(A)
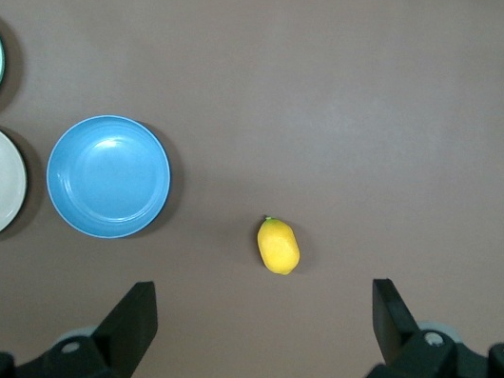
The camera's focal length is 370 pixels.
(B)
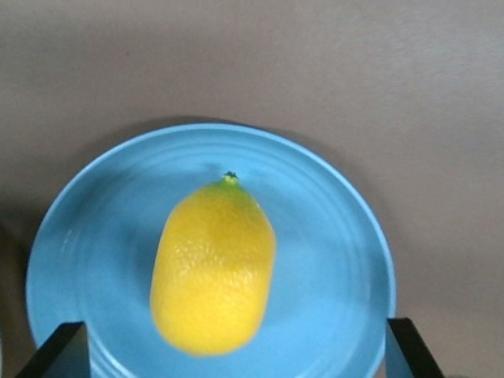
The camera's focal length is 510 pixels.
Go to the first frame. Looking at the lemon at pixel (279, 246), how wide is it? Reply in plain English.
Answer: About 6.2 cm across.
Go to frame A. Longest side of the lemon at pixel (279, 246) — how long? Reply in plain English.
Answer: I'd guess 9.4 cm.
